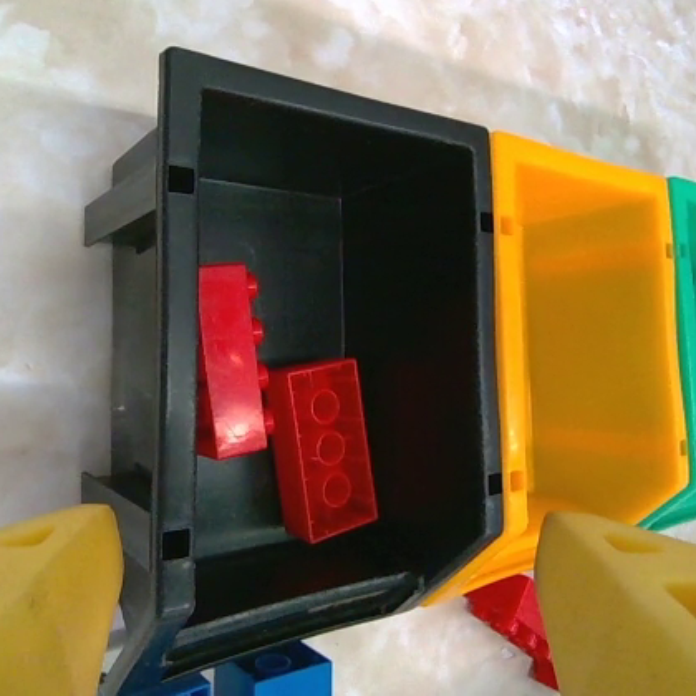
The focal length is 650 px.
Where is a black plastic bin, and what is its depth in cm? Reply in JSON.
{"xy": [352, 199], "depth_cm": 27.9}
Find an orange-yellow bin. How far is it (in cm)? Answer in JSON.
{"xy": [594, 443], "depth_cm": 31.6}
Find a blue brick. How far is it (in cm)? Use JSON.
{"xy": [289, 670], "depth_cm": 22.4}
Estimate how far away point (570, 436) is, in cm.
32.7
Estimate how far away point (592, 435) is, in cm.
31.7
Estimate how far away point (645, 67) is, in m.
0.45
